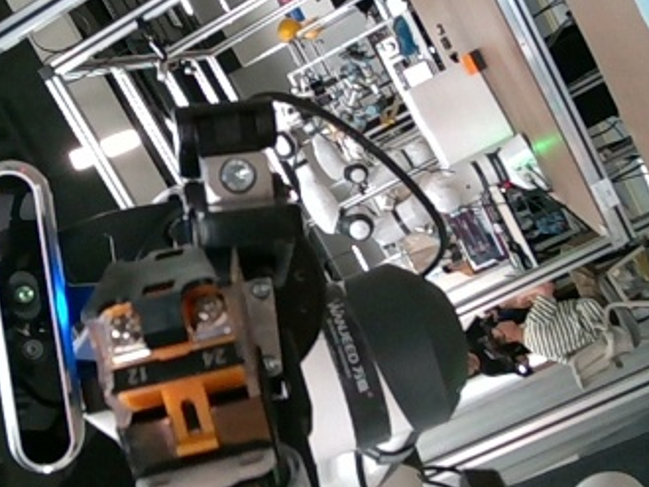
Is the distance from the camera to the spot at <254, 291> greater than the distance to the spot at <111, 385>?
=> Yes
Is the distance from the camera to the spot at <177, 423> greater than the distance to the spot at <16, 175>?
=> No
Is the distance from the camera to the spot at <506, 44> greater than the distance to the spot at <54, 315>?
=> Yes
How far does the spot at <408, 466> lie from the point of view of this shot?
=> 61.5 cm
